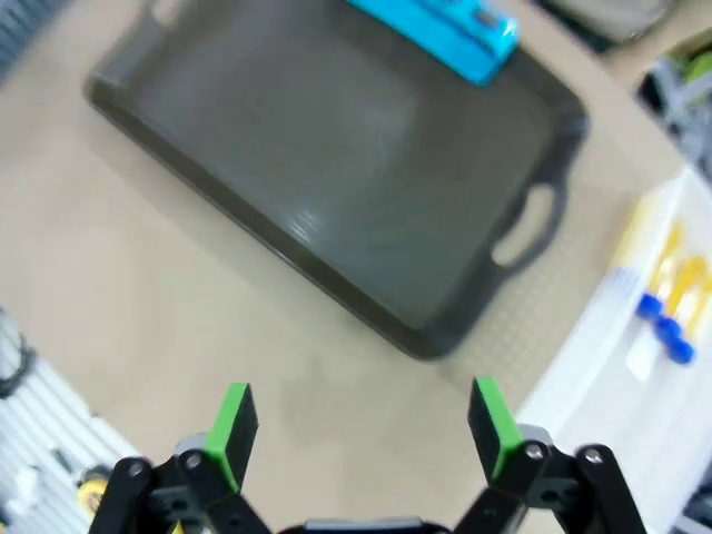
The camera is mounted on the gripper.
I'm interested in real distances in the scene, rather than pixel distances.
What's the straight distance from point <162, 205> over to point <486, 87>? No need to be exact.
12 in

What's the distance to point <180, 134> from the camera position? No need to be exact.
12 in

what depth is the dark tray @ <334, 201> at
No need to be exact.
12 in

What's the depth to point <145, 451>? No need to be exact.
12 in

